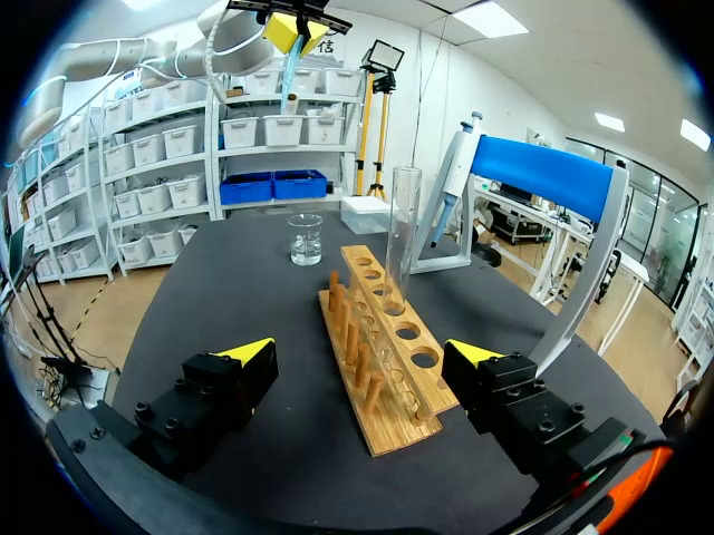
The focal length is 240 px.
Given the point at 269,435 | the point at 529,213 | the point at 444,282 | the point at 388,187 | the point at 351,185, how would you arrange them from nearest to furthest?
1. the point at 269,435
2. the point at 444,282
3. the point at 529,213
4. the point at 351,185
5. the point at 388,187

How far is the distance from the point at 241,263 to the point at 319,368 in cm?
28.8

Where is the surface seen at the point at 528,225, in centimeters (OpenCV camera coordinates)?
(234.3, -48.5, 268.6)

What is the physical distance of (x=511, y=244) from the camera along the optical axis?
2810 millimetres

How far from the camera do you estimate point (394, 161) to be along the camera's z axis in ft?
8.012

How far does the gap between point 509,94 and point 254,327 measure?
4.268 meters

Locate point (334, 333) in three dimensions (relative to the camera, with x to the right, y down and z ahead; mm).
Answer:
(-33, 88, 270)

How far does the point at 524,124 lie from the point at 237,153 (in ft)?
13.986

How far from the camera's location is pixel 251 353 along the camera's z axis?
0.088 meters

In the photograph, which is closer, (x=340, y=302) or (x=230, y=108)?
(x=340, y=302)

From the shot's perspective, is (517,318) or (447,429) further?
(517,318)

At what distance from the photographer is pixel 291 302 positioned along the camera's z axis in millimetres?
336

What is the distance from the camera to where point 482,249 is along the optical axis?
5.250 ft

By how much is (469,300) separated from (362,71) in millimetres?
1877

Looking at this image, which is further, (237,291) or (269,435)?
(237,291)

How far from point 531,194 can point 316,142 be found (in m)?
1.859

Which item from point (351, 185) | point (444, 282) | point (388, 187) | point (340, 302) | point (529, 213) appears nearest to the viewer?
point (340, 302)

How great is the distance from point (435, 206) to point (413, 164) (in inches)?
95.62

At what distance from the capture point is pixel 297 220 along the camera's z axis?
1.409ft

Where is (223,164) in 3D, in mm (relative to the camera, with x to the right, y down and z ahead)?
(-1239, -861, 1727)

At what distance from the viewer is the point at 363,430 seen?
0.169 metres

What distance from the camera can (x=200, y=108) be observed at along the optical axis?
1209 millimetres

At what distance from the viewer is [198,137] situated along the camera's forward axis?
1355mm
